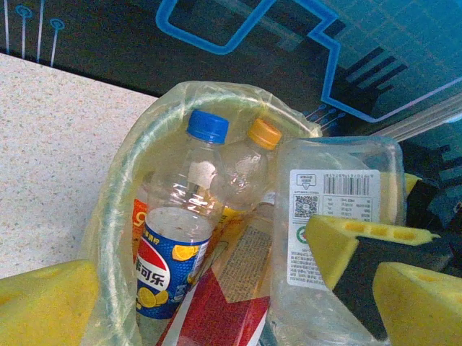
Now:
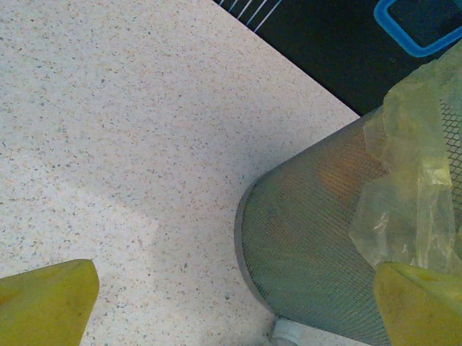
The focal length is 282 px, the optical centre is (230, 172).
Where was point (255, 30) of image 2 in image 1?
[51, 64]
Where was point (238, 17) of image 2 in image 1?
[23, 56]
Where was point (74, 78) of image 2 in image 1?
out of view
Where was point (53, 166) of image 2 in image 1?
out of view
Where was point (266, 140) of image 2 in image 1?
[93, 185]
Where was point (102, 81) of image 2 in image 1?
out of view
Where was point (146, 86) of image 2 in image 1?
out of view
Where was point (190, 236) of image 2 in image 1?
hidden
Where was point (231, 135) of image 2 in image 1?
[47, 199]
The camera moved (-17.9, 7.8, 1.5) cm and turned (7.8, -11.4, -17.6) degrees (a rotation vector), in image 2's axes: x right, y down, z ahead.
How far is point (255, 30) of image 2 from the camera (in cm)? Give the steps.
In image 1: (51, 64)
Lens distortion: small
Corrected for the turn = (51, 64) rotated by (-7.8, 11.4, 17.6) degrees = (156, 78)
Disparity in x = 156 − 255 = -99 px
Pixels from centre = 156 − 230 = -74 px
Depth = (focal length × move right − pixels from centre × move ahead) ÷ disparity = (282 × (-17.9) − (-74) × 1.5) ÷ (-99) = (-5047.8 − (-111)) ÷ (-99) = -4936.8 ÷ (-99) = 49.9 cm
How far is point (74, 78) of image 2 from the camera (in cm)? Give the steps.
In image 1: out of view, so can't triangulate
Depth by eye ≈ 31.0 cm
